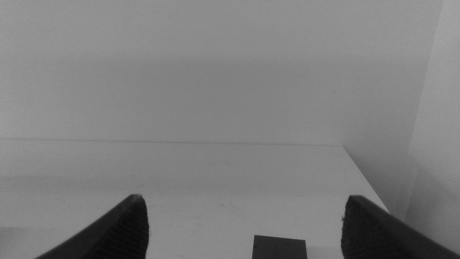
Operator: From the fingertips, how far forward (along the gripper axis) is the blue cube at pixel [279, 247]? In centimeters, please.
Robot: 16.8
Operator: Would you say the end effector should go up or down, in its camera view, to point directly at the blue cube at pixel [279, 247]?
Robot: down
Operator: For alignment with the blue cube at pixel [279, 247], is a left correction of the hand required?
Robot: no
